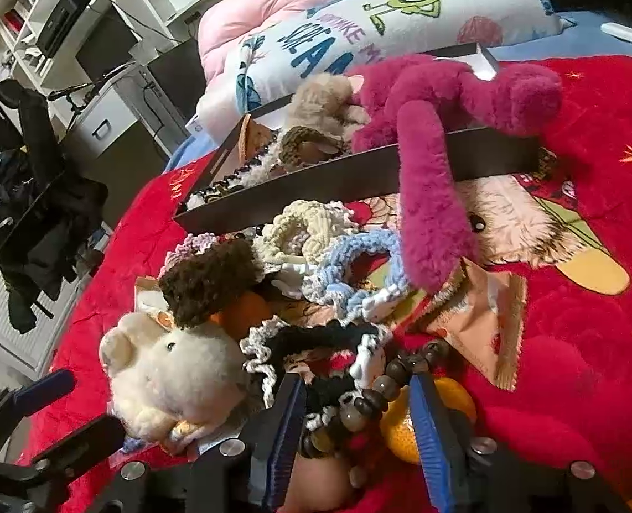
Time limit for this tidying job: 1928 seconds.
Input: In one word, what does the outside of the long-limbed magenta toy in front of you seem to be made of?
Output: Plush
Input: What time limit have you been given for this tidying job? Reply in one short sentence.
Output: The time limit is 1928 seconds.
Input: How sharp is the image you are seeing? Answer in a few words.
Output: Slightly soft and grainy.
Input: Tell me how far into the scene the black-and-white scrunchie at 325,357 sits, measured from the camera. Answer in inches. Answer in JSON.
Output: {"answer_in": 6.8}
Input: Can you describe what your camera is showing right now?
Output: A red bedspread holds a dark open box with plush toys, several crocheted scrunchies, a cream stuffed animal, a beaded bracelet, a wrapped packet and orange round items, with gripper jaws in the foreground.
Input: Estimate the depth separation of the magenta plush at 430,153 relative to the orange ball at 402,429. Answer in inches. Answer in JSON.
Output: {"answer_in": 2.2}
